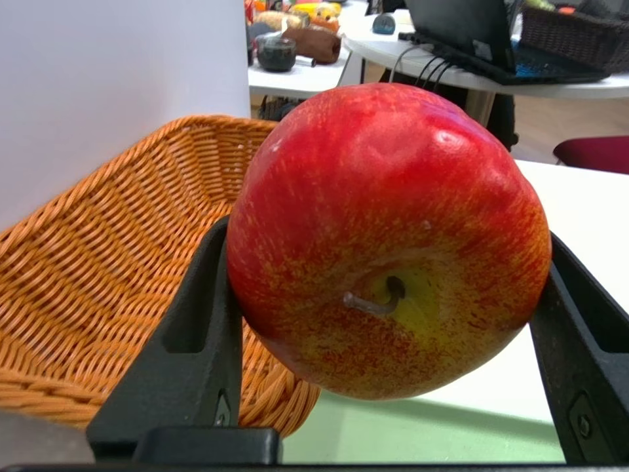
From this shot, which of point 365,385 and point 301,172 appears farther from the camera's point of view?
point 365,385

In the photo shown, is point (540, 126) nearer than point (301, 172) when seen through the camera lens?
No

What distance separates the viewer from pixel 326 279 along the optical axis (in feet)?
0.280

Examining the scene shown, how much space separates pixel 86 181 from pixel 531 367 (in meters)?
0.335

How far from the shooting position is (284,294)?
3.48 inches

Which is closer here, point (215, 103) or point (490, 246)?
point (490, 246)

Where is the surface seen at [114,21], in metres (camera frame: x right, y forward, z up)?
(-0.144, 0.317, 0.155)

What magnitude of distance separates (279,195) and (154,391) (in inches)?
1.60

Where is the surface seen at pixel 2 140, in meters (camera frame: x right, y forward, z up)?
(-0.173, 0.248, 0.053)

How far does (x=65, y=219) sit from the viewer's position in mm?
283

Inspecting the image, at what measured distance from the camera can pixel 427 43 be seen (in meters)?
0.930

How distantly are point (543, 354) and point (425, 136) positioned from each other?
0.197 ft

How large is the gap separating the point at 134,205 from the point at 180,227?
51 mm

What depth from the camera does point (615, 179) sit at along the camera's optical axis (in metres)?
0.499

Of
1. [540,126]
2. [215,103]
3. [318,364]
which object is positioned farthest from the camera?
[540,126]

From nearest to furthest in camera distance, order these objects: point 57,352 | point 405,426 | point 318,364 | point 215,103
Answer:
point 318,364 → point 405,426 → point 57,352 → point 215,103

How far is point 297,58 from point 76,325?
74.8 cm

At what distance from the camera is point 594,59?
81.5cm

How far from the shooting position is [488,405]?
0.850 feet

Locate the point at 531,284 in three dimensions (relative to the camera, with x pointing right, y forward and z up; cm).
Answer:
(4.8, 9.0, -1.1)

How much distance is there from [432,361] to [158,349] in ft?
0.199

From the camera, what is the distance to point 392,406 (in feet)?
0.845

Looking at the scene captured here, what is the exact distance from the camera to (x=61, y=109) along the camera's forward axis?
0.929 ft
